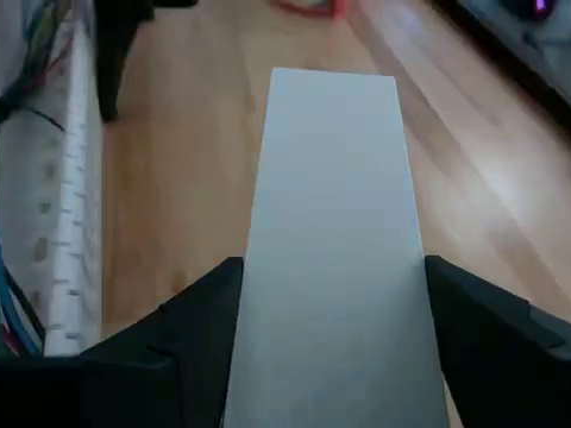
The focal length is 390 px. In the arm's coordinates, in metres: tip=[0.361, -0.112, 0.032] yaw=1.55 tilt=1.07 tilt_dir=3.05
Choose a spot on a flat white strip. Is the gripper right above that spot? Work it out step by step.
Flat white strip: pixel (332, 178)
Where the gripper would land: (345, 279)
Offset right in the picture ~ -0.006 m
Offset up in the picture ~ 0.019 m
Picture right, in the arm's axes = (cos(yaw), sin(yaw)) = (cos(1.55), sin(1.55)) = (0.021, 1.000)
Picture up, in the arm's axes = (-sin(yaw), cos(yaw)) = (-1.000, 0.021)
Move = offset right * picture right + offset up * picture up = -0.006 * (0.021, 1.000) + 0.019 * (-1.000, 0.021) = (-0.019, -0.006) m
Goal = tip + move = (0.361, -0.112) + (-0.019, -0.006) = (0.342, -0.118) m
Distance to move = sqrt((-0.019)**2 + (-0.006)**2) = 0.01992 m
Lined up (within 0.02 m)? 0.01992 < 0.02, so yes
